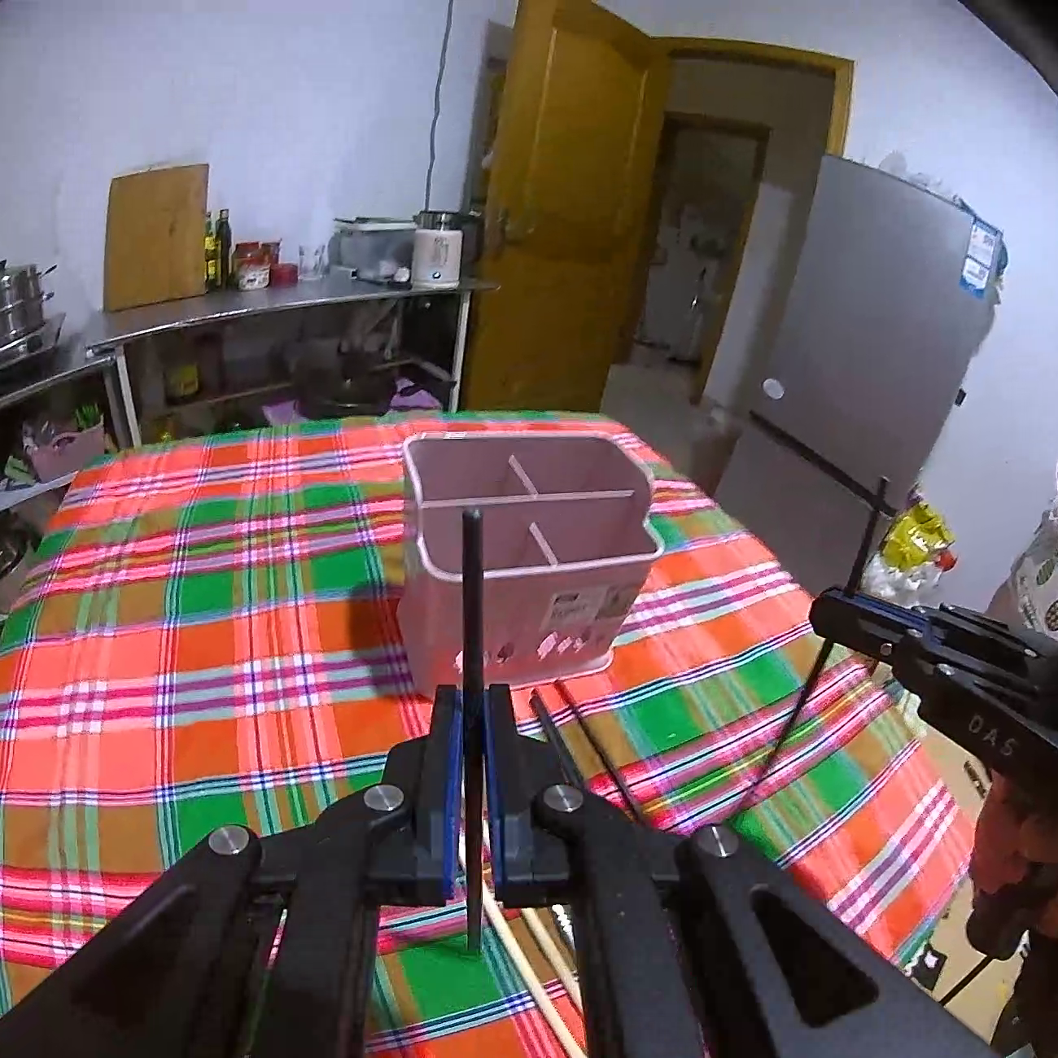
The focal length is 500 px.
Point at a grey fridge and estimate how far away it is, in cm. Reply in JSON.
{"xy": [886, 383], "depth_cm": 80.6}
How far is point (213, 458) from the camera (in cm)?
51.8
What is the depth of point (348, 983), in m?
0.04
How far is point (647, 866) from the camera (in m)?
0.06
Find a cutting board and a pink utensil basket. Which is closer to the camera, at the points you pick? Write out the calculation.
Cutting board: at (154, 259), depth ≈ 104.0 cm
Pink utensil basket: at (570, 541), depth ≈ 32.3 cm
Compare the depths: 32.3 < 104.0
Answer: pink utensil basket
